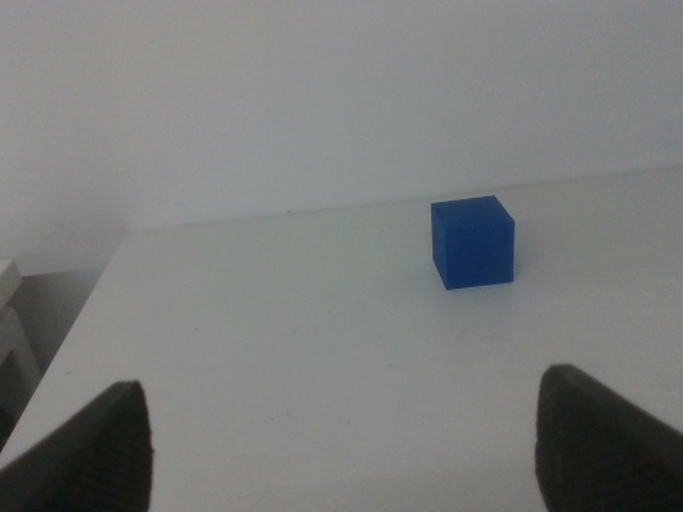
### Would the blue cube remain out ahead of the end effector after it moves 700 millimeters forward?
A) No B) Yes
A

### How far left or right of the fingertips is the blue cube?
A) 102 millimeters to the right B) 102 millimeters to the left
A

